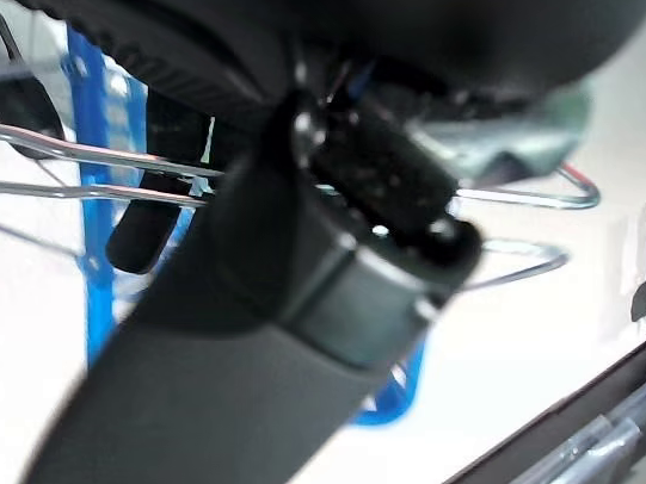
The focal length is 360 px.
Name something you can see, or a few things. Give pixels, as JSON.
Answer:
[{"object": "blue mesh", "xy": [91, 198]}]

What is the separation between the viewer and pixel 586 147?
0.887m

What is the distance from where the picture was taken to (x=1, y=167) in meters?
0.454

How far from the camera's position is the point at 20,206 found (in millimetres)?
469

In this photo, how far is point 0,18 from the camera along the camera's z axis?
419 millimetres
